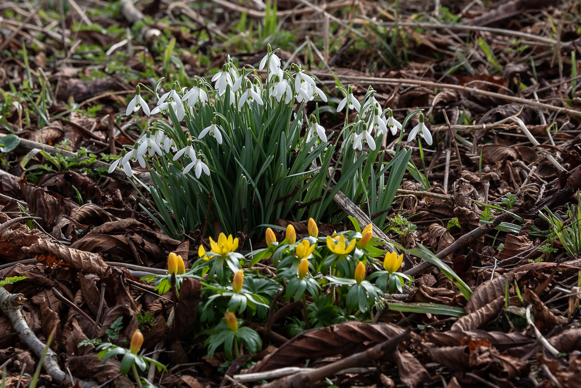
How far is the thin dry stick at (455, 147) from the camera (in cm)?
183.3
